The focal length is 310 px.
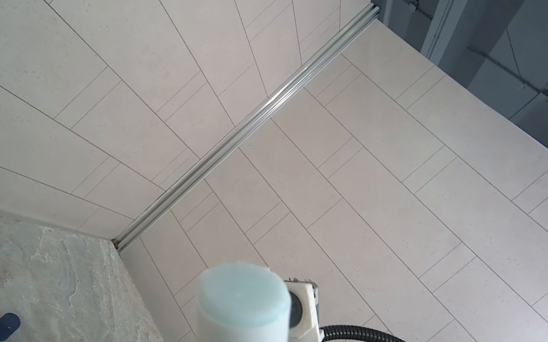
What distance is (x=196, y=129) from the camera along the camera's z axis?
787 mm

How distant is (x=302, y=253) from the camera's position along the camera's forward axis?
2.552ft

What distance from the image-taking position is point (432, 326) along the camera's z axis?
68.9 cm

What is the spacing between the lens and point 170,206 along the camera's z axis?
0.873m

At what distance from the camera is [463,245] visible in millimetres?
736

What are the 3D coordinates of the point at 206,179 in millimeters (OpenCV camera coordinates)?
(-202, 27, 886)

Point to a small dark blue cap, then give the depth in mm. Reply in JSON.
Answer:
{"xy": [4, 326], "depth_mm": 354}

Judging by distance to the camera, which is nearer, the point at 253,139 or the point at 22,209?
the point at 22,209

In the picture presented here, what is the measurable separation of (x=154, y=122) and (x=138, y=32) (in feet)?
0.638

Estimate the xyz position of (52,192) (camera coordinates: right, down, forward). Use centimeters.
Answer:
(-47.1, 4.3, 60.0)

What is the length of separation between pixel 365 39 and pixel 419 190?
1.401 ft

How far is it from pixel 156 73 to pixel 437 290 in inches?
28.78

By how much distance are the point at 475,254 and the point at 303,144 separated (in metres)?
0.452

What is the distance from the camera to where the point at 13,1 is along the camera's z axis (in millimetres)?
387

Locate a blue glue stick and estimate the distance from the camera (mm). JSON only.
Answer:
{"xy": [241, 330], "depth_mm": 68}

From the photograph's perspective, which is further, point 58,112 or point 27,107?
point 58,112

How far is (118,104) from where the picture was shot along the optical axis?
587 mm

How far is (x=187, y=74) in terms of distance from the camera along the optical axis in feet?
2.158

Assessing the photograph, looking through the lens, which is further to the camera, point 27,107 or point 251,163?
point 251,163
